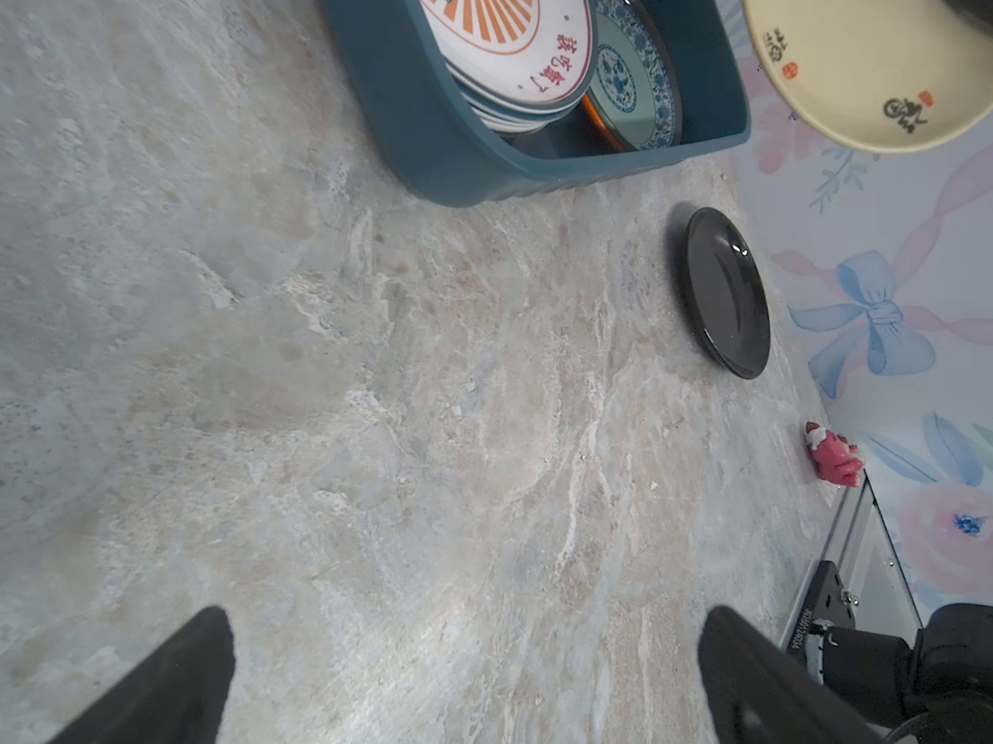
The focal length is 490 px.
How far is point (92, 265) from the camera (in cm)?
16.5
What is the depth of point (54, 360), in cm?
15.4
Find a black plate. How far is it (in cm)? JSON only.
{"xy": [727, 289], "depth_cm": 45.7}
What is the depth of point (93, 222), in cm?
16.8
